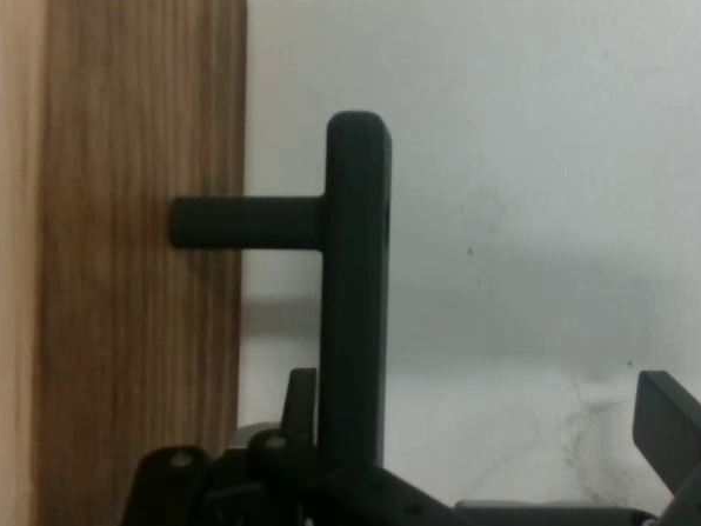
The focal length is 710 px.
Depth comparison between the spot at x=534, y=81 and the black handle bar seen at x=354, y=284: which is farther?
Probably the spot at x=534, y=81.
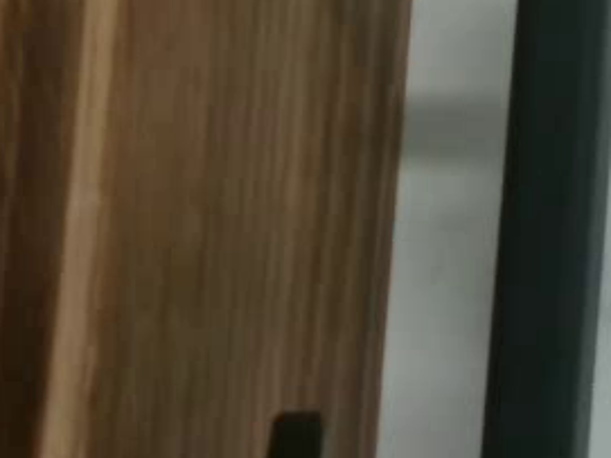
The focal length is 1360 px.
Depth comparison between the spot at x=285, y=39 and the spot at x=122, y=316: which is farther?
Probably the spot at x=285, y=39.
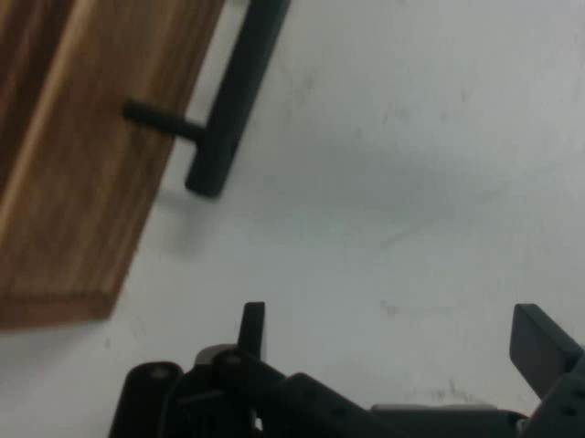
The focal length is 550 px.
Depth comparison between the spot at x=486, y=46 and the handle seen at x=234, y=101: which is farther?
Probably the spot at x=486, y=46.
